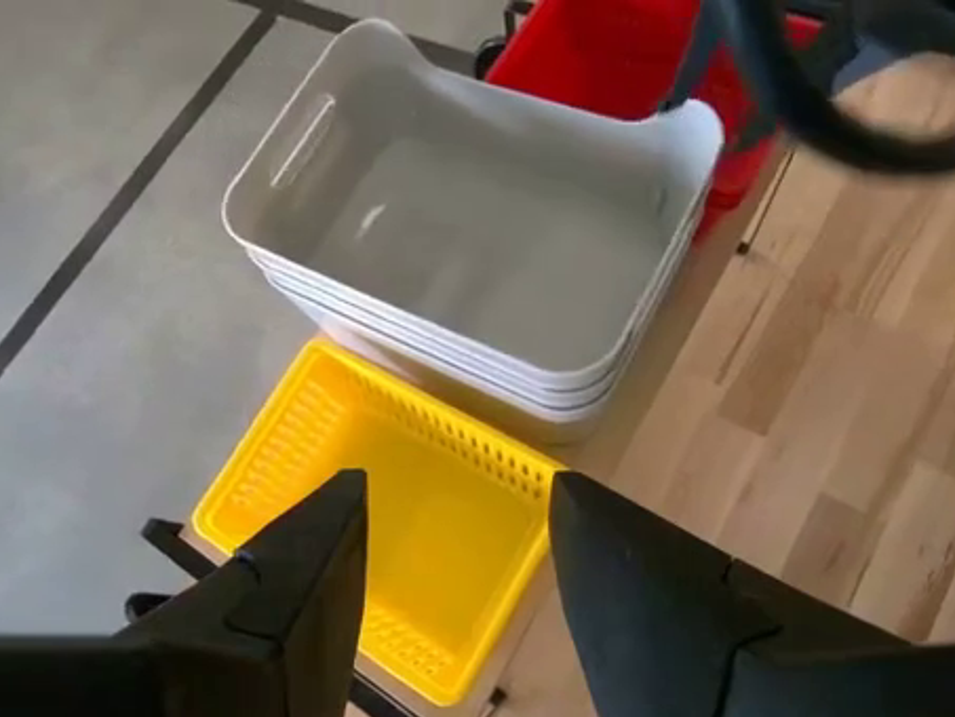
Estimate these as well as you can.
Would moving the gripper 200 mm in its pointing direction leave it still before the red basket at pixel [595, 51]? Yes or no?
Yes
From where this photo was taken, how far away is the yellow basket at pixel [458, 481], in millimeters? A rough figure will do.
375
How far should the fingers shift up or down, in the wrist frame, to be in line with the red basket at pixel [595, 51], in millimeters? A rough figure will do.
up 108
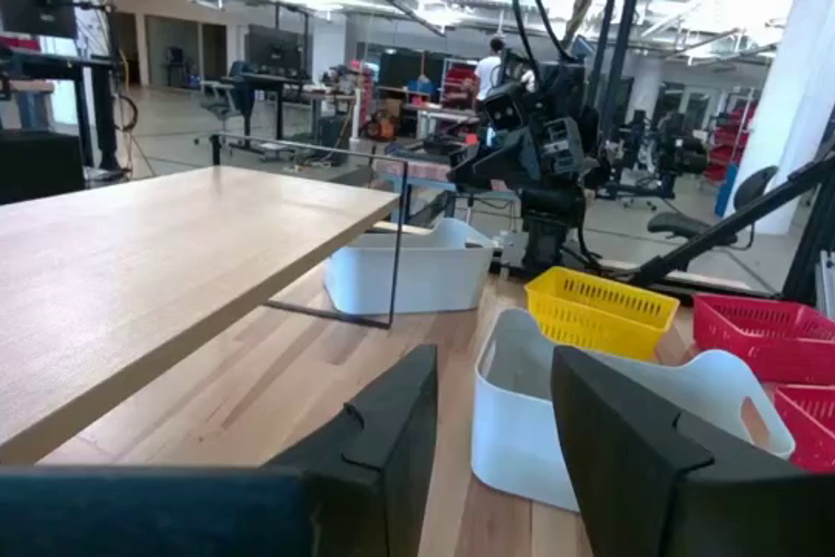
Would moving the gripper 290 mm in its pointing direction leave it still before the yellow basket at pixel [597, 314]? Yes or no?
Yes
